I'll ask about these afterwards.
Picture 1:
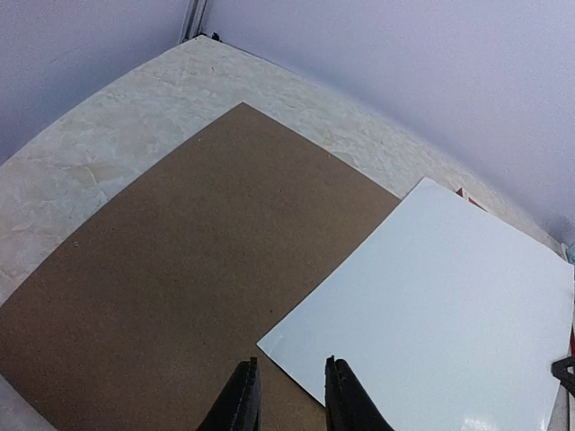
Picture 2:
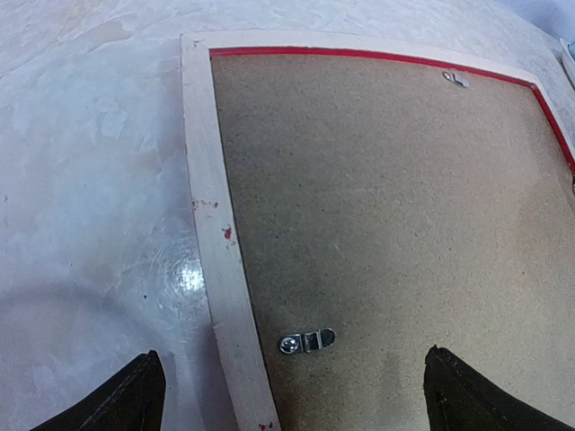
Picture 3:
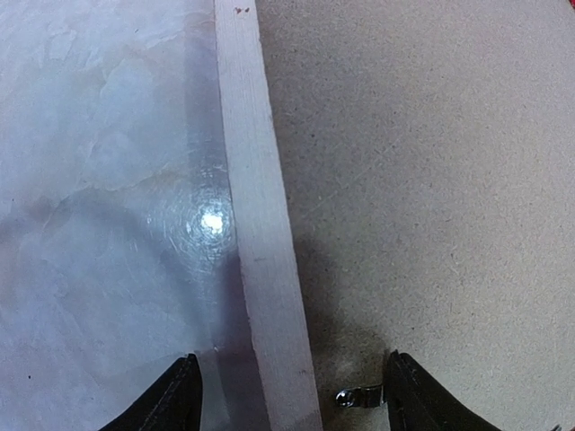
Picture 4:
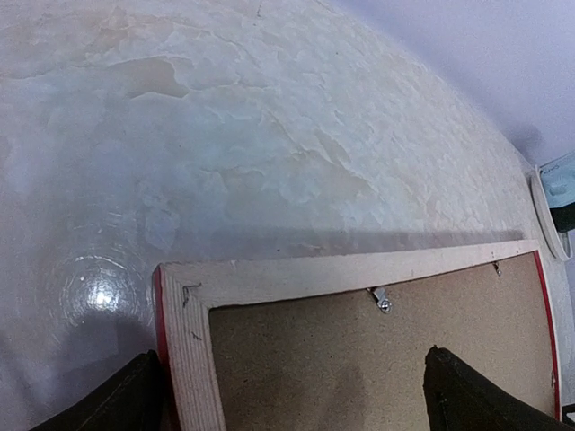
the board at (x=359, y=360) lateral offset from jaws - 32 millimeters to the right
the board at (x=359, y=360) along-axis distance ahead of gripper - 28 millimeters
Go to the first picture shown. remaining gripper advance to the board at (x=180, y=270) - 131 millimeters
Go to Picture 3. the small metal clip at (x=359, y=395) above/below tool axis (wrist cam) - 10 millimeters down
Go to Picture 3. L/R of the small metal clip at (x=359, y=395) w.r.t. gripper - Right
